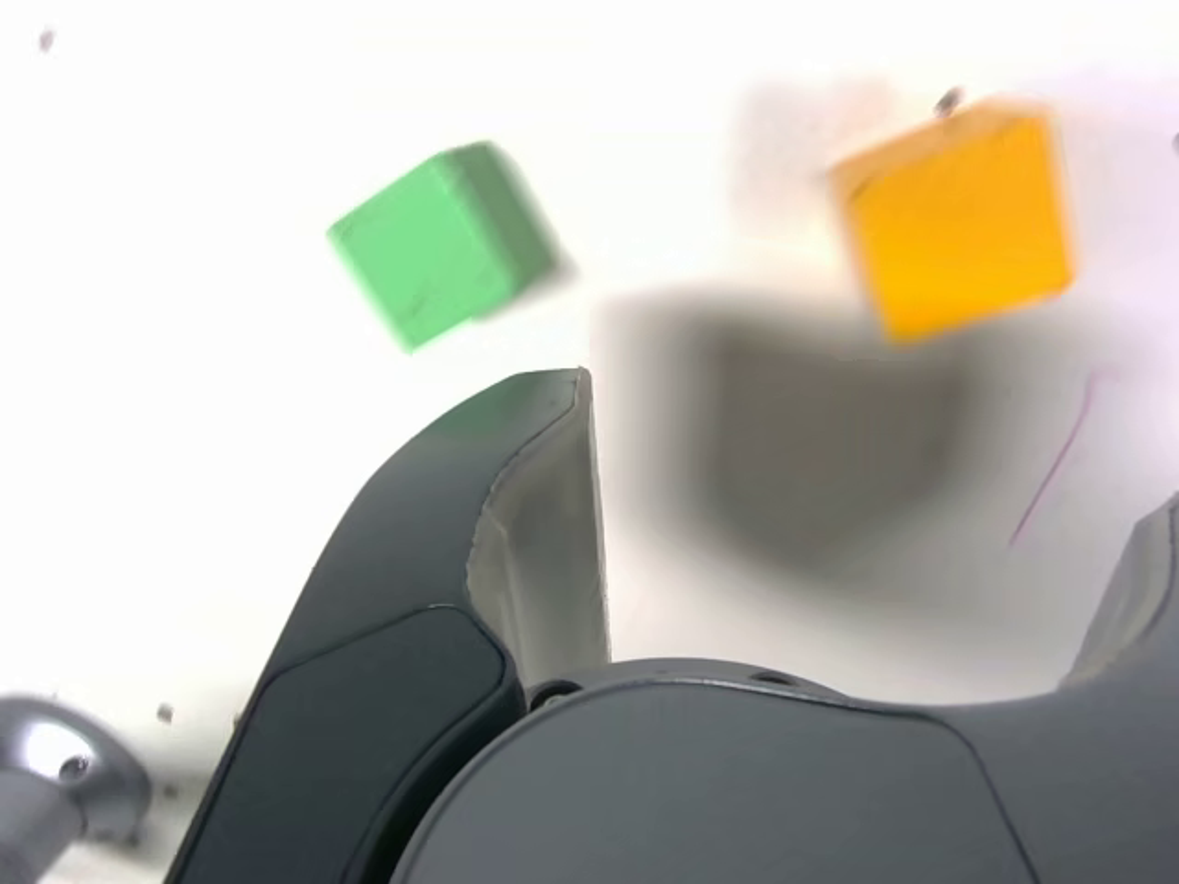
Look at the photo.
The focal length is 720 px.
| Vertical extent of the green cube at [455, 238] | 4.1 cm |
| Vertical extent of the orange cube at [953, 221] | 4.1 cm |
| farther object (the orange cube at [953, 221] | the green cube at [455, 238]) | the green cube |
